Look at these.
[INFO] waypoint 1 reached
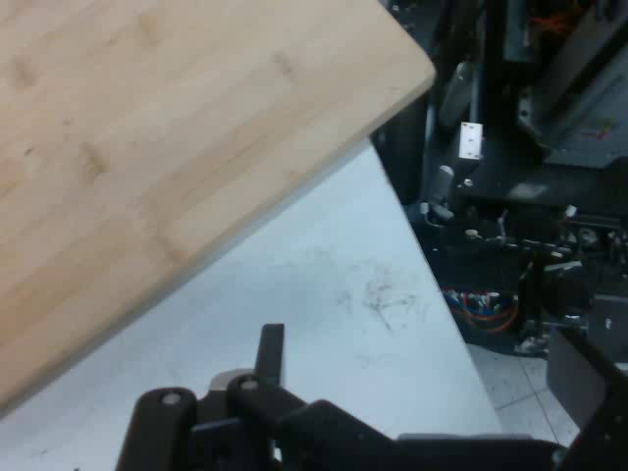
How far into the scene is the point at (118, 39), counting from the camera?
~35.4 cm.
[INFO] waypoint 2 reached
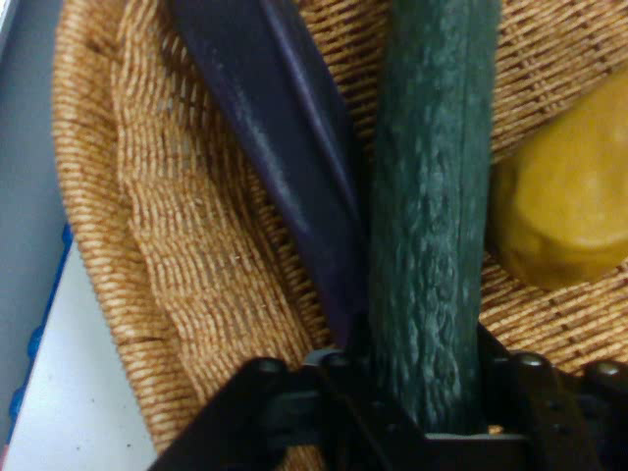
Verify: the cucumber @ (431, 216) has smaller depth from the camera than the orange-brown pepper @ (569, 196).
Yes.
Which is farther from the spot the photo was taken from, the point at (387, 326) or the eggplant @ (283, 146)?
The eggplant @ (283, 146).
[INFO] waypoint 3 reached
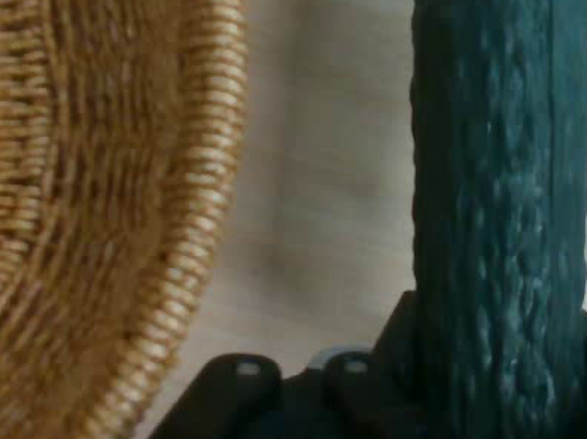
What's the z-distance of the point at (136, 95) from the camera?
~21.5 cm.
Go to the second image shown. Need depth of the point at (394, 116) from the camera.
~15.1 cm.
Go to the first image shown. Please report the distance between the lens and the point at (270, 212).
~33.5 cm.
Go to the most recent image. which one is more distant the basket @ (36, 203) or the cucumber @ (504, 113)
The basket.
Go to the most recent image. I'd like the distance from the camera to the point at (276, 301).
~23.6 cm.
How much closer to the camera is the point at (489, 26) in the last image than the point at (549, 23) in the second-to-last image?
8.9 cm.
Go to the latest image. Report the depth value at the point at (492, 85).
~14.3 cm.
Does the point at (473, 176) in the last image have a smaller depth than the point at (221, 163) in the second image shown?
Yes.
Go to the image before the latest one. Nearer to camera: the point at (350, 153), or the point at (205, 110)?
The point at (350, 153).
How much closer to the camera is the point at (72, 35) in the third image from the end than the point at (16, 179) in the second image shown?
12.2 cm.
